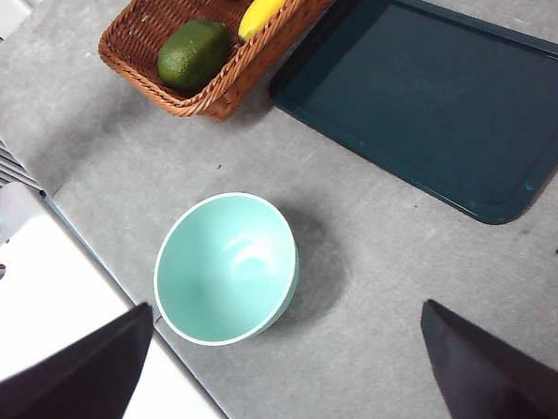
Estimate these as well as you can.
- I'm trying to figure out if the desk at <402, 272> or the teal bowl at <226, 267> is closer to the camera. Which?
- The desk.
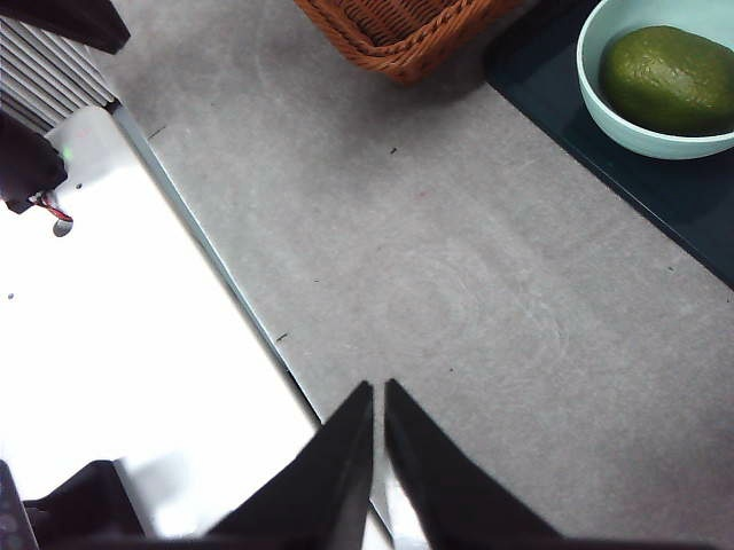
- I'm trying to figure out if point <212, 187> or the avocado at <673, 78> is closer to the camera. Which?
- The avocado at <673, 78>.
